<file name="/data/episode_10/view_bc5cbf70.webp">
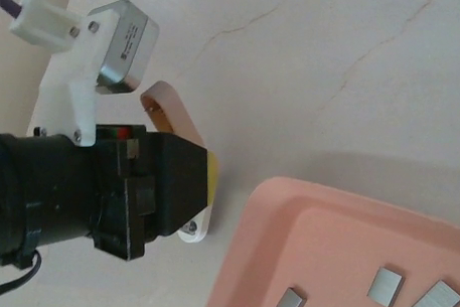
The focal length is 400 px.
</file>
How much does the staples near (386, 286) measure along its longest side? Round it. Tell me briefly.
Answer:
I'd say 2 cm.
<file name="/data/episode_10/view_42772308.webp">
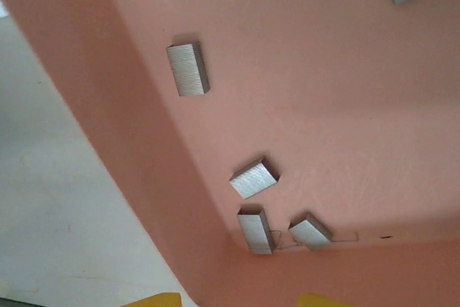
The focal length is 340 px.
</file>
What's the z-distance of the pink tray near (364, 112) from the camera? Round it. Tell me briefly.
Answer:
Close to 12 cm.
